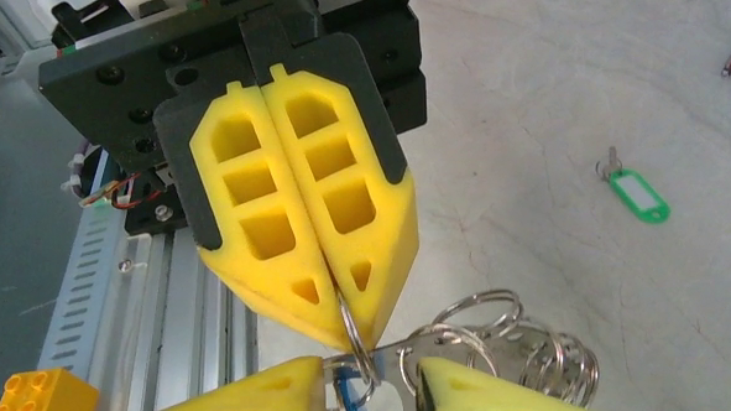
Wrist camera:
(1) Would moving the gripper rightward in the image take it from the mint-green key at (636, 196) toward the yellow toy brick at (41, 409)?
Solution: no
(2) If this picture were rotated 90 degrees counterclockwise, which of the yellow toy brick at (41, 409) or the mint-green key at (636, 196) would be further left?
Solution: the mint-green key
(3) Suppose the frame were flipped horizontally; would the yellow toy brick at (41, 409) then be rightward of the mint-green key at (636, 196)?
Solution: yes
